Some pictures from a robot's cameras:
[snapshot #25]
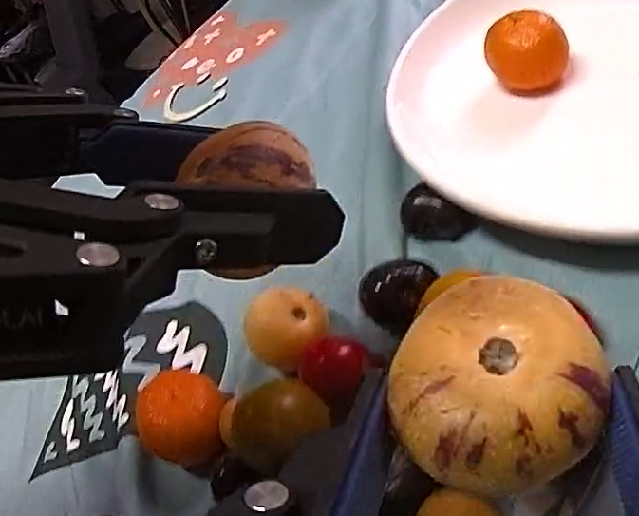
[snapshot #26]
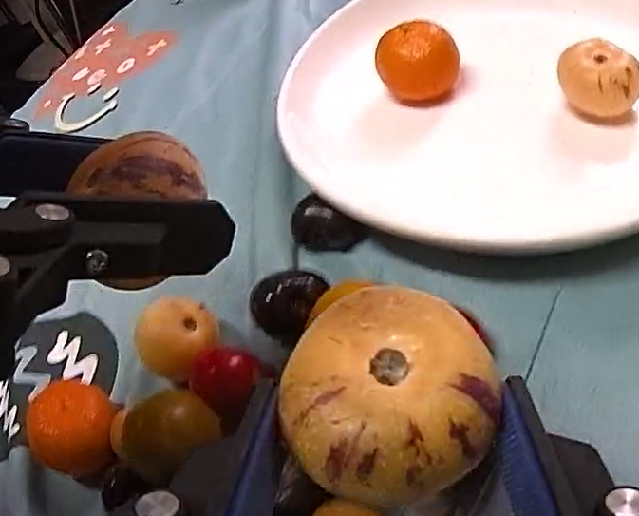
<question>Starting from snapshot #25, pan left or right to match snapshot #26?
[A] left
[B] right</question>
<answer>B</answer>
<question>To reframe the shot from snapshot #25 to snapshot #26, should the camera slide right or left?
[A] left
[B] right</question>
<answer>B</answer>
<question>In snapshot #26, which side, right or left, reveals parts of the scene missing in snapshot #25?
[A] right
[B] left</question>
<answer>A</answer>
